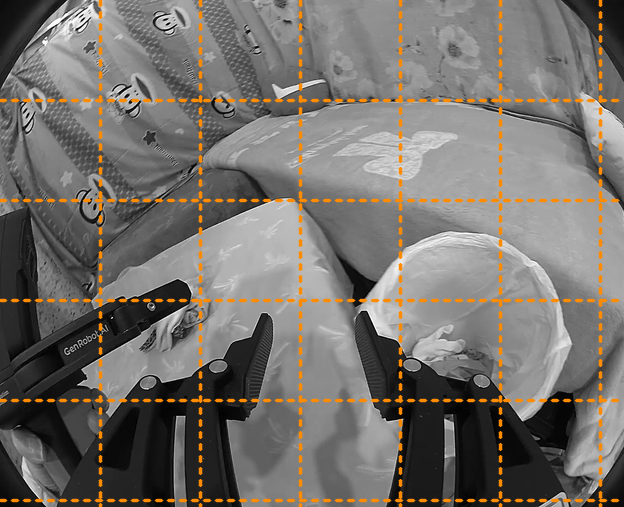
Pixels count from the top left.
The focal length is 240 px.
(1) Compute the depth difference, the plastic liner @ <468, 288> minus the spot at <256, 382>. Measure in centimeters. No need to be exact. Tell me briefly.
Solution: Approximately 24 cm.
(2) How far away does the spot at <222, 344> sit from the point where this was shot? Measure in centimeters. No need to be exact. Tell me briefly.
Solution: I'd estimate 29 cm.
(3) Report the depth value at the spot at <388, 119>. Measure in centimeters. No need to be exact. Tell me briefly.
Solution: About 63 cm.
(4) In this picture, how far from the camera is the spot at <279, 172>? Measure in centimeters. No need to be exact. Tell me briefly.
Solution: Close to 59 cm.
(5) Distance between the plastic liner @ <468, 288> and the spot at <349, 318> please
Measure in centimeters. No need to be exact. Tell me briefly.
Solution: Around 20 cm, point to point.
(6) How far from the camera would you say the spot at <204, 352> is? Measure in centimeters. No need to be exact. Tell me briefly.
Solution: I'd estimate 29 cm.
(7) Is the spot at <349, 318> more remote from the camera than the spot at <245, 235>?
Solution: No
